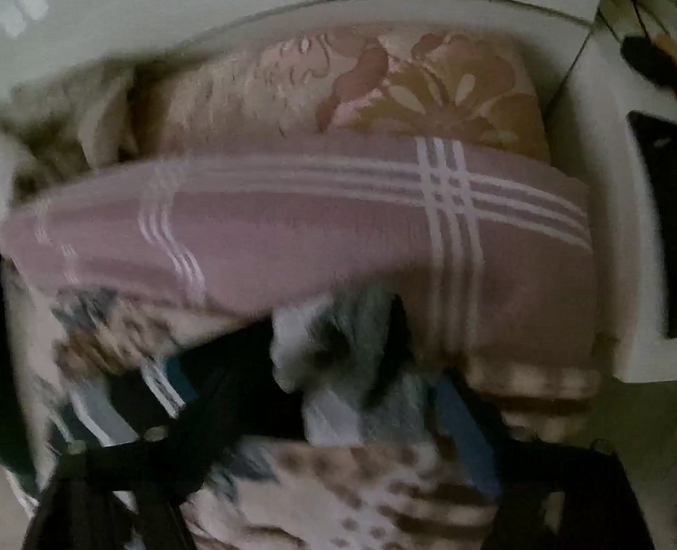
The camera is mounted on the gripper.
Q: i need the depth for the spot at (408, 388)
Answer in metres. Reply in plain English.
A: 0.099 m.
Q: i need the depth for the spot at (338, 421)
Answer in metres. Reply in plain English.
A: 0.100 m.
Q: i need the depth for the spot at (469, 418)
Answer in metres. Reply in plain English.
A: 0.075 m.
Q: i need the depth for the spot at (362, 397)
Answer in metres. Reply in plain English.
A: 0.099 m.
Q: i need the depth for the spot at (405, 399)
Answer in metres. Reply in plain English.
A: 0.098 m.
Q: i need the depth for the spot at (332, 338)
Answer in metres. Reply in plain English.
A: 0.106 m.
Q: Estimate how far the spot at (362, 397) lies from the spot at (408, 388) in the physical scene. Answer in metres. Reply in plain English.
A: Somewhere around 0.016 m.
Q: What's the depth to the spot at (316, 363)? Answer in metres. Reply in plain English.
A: It's about 0.107 m away.
